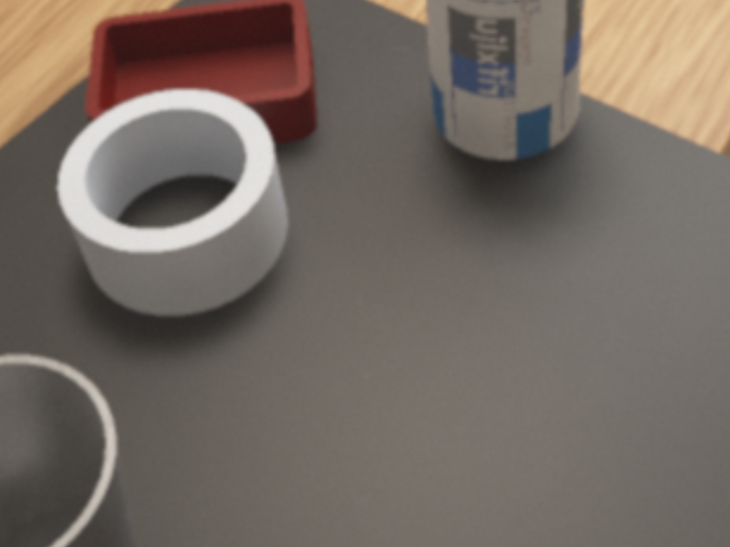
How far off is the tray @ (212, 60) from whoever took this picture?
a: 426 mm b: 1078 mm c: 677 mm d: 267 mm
c: 677 mm
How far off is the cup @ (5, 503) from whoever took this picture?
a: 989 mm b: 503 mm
b: 503 mm
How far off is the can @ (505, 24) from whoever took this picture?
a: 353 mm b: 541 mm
b: 541 mm
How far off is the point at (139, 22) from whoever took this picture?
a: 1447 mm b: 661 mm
b: 661 mm
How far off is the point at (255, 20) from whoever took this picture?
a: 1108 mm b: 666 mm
b: 666 mm
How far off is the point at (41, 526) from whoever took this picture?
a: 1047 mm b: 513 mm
b: 513 mm
